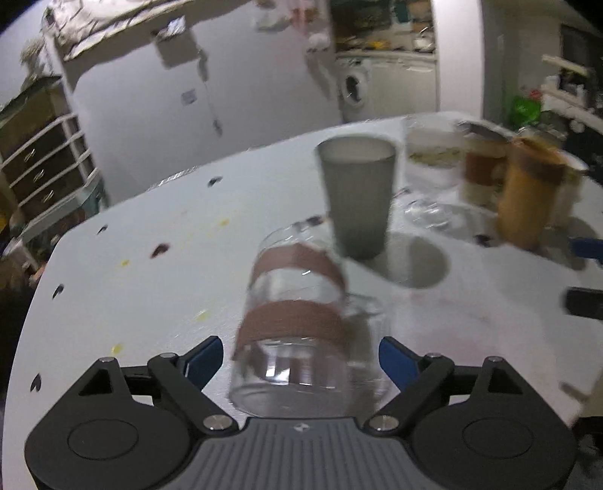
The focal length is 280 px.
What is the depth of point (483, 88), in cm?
120.7
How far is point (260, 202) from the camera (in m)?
0.40
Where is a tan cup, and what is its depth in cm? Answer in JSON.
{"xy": [518, 230], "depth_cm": 24.7}
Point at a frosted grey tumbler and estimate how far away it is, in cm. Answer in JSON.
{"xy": [358, 164], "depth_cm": 20.5}
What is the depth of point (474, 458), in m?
0.04
